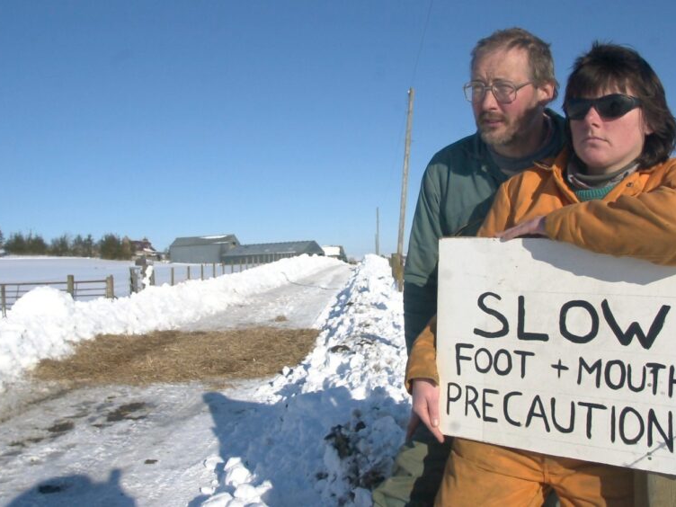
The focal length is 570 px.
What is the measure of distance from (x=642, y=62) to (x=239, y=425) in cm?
456

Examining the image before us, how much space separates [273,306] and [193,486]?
1103 centimetres

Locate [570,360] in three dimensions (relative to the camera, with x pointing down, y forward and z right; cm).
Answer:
(35, 183, 76)

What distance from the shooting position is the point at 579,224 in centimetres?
165

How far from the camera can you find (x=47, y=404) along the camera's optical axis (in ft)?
19.7

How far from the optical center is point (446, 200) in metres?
2.52

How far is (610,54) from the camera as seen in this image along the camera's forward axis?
1.83 m

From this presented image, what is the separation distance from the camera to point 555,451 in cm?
182

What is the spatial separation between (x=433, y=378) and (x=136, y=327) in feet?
31.1

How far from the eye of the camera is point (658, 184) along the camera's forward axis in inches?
66.1

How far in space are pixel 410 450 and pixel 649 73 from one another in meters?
1.60

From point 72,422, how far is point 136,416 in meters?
0.57

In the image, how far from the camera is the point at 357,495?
3174 millimetres

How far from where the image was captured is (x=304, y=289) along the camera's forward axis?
20356 millimetres

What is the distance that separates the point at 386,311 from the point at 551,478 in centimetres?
894

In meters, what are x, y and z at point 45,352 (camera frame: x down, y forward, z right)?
(1.36, 7.83, -4.00)

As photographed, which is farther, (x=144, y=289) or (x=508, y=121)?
(x=144, y=289)

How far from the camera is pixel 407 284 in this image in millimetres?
2539

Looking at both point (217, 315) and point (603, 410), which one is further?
point (217, 315)

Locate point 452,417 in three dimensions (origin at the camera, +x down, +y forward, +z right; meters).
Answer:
(0.58, 2.01, 0.41)

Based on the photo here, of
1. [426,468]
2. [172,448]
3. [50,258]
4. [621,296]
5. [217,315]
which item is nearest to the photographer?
[621,296]

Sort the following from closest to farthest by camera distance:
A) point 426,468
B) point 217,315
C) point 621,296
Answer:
point 621,296 → point 426,468 → point 217,315

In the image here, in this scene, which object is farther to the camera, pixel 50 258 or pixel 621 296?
pixel 50 258
